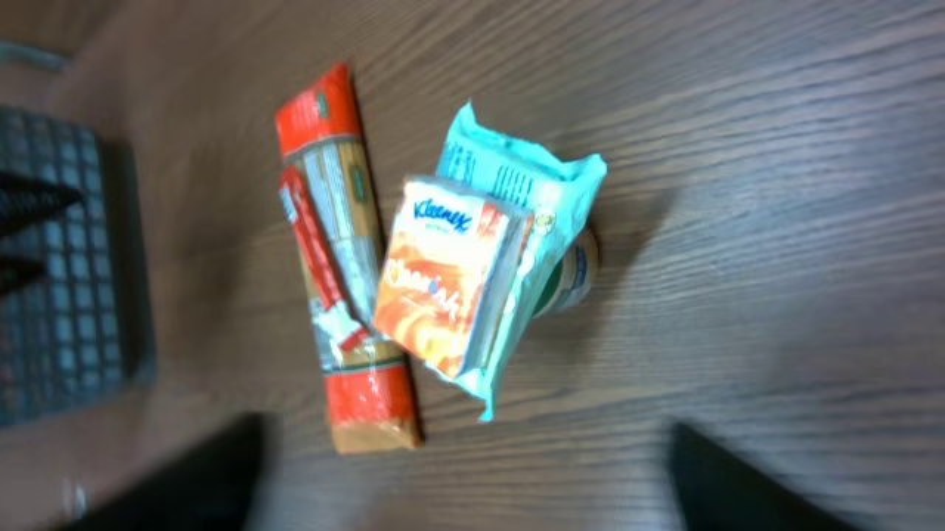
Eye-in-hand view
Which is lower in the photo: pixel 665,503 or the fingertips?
Pixel 665,503
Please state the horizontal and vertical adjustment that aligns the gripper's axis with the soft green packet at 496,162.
Right 0.4in, up 1.0in
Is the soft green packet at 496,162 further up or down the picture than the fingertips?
Up
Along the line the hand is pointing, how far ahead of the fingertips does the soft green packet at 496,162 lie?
5.1in
